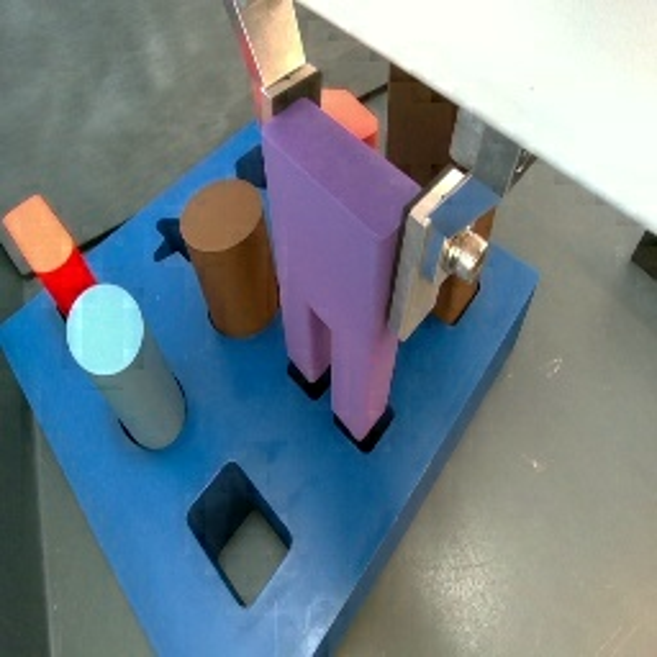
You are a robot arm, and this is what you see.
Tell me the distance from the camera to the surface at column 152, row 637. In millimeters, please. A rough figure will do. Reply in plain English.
About 156 millimeters from the camera.

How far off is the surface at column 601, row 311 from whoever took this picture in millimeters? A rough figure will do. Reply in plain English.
Around 271 millimeters.

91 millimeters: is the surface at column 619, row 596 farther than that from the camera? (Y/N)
Y.

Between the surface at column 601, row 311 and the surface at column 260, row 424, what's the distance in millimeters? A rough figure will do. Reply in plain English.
Looks like 237 millimeters.

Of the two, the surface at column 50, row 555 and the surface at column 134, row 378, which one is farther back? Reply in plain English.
The more distant is the surface at column 50, row 555.

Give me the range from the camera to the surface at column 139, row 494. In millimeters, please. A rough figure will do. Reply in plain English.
It's about 184 millimeters away.

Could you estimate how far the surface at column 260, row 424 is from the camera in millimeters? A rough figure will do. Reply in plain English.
Depth: 196 millimeters.

